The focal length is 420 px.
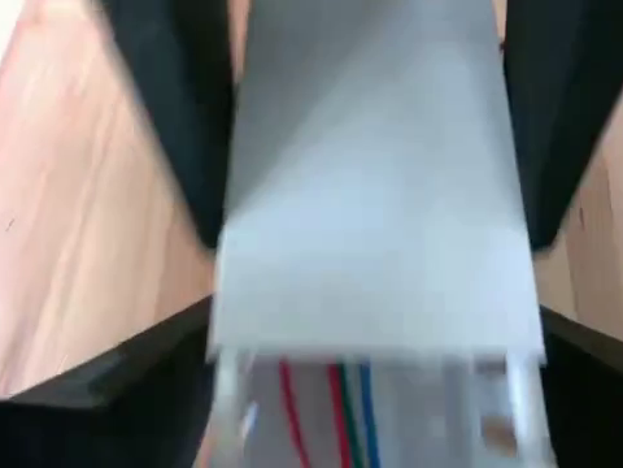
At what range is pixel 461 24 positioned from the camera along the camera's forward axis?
0.09 meters

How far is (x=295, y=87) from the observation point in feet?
0.28

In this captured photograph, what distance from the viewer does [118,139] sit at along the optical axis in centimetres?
14.5

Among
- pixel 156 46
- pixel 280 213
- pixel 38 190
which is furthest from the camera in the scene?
pixel 38 190

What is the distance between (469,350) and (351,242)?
1.09 inches

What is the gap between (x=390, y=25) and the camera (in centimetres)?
8.6

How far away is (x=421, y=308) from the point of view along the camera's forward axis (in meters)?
0.07

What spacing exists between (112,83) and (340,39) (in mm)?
102

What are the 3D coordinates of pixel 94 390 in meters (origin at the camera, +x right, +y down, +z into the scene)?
(-0.030, 0.022, 0.059)

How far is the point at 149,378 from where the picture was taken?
67mm

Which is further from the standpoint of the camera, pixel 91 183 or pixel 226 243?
pixel 91 183

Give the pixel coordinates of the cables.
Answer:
(338, 404)

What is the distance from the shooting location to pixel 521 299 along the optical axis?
0.07 metres

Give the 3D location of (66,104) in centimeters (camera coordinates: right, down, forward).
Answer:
(-8.6, -4.6, 15.0)

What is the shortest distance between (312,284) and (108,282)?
82 mm

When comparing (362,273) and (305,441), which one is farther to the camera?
(305,441)

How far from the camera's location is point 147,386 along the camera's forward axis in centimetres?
6.6

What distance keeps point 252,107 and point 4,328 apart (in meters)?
0.10
